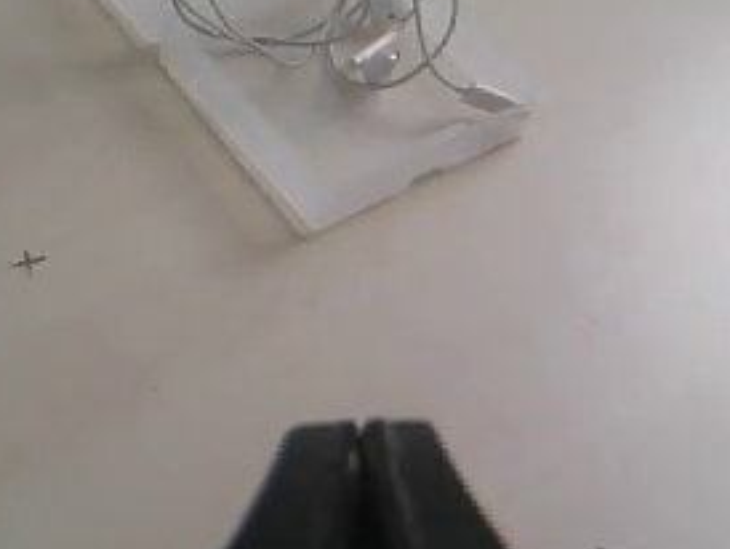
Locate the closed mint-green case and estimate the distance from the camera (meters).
I don't see any closed mint-green case in this image.

distance camera the spot at pixel (x=363, y=510)
Roughly is fine. Answer in a sentence.
The distance from the camera to the spot at pixel (x=363, y=510) comes out to 0.10 m.

Give the pixel coordinates of the case.
(x=297, y=163)

